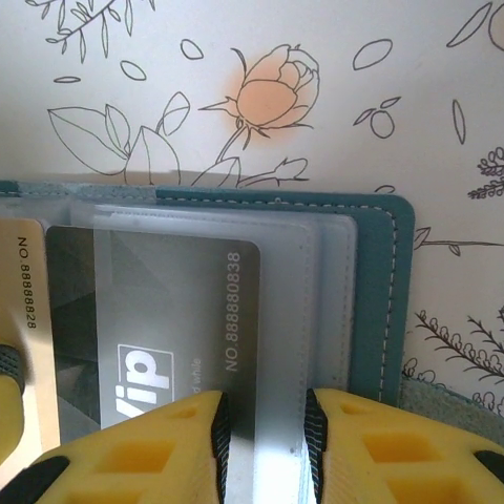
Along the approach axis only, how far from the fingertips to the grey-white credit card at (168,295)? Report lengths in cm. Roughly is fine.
1 centimeter.
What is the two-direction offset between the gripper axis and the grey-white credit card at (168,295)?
Move the gripper 23 mm left and 24 mm up.
